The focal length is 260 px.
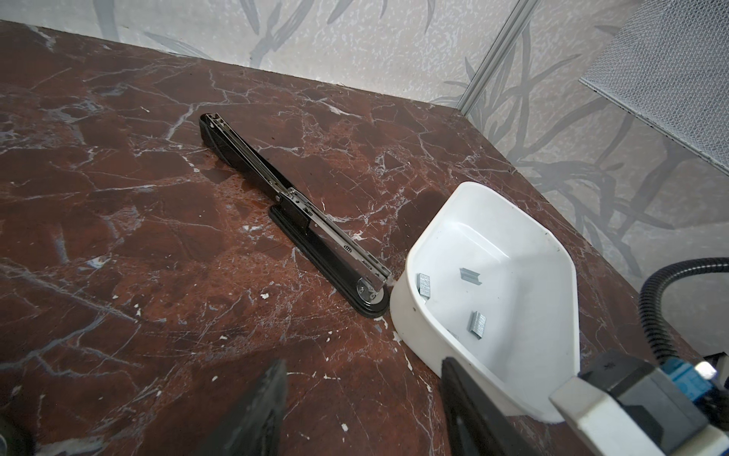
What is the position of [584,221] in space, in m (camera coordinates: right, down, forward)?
(0.506, -0.011, 0.585)

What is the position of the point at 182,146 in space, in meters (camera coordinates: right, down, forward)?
(-0.208, -0.086, 0.295)

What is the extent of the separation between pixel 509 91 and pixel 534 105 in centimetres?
8.0

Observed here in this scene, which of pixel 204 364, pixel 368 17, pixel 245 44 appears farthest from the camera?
pixel 368 17

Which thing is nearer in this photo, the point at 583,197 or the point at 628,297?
the point at 628,297

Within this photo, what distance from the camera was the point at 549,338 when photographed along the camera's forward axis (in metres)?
0.256

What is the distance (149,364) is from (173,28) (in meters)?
0.486

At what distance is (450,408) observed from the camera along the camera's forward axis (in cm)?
8.4

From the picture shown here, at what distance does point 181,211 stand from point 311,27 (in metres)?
0.431

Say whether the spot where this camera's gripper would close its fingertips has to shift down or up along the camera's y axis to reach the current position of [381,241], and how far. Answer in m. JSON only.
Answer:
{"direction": "up", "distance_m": 0.034}

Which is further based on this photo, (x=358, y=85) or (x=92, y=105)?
(x=358, y=85)

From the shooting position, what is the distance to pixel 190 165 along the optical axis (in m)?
0.283

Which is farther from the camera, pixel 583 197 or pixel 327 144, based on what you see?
pixel 583 197

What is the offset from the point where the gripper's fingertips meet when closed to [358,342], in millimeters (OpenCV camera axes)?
(-4, 46, 135)

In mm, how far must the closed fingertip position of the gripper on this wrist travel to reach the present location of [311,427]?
124

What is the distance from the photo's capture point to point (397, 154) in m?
0.461

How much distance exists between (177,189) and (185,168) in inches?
1.18

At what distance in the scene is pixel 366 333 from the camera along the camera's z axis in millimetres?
237

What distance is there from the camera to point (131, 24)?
392 millimetres

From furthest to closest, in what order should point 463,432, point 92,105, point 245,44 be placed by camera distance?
point 245,44 > point 92,105 > point 463,432

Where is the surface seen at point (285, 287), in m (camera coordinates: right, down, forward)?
(-0.072, 0.052, 0.236)

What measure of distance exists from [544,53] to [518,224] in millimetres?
527

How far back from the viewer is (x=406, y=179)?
1.377 ft

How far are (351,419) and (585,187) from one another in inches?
26.76

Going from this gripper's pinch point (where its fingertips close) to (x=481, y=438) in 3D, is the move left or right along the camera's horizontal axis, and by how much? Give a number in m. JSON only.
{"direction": "right", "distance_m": 0.030}

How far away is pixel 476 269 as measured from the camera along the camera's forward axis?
1.123 ft

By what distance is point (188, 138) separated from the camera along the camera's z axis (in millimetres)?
306
